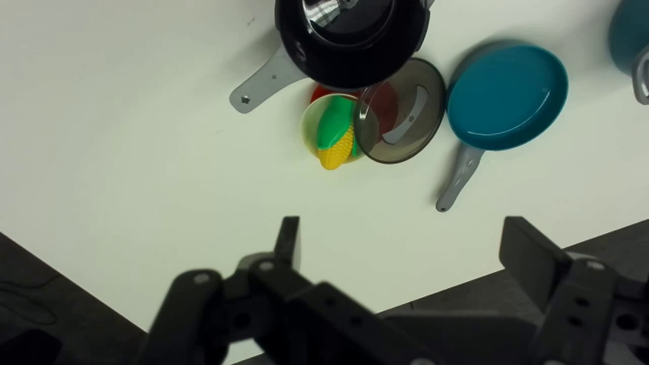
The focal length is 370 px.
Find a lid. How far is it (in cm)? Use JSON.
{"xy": [399, 107], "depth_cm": 37.7}
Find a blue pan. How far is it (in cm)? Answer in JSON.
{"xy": [508, 93], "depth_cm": 39.3}
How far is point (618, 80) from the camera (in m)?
0.388
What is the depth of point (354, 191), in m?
0.483
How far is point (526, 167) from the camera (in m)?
0.453
